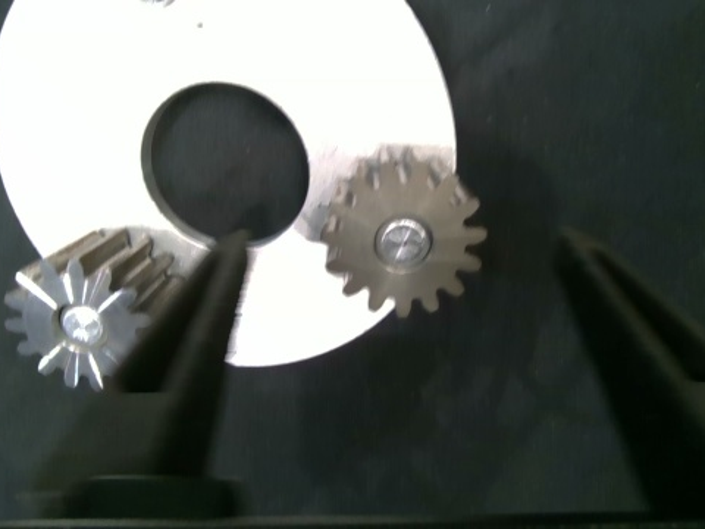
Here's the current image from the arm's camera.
Q1. Let me know the depth of the planetary gear at column 404, row 241.
A1. Approx. 127 millimetres.

Q2. Which is closer: point column 577, row 263, point column 460, row 84?
A2. Point column 577, row 263.

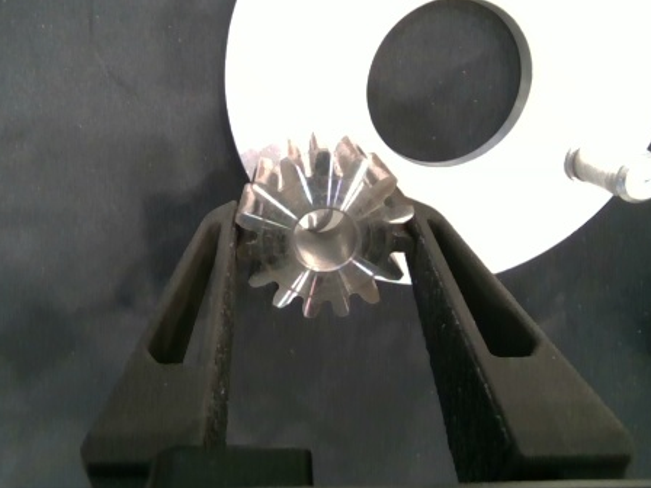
Q3. Let me know the depth of the flat white round carrier disc at column 288, row 64.
A3. Approx. 139 millimetres.

Q4. Which is closer: point column 350, row 413, point column 297, row 276?
A4. Point column 297, row 276.

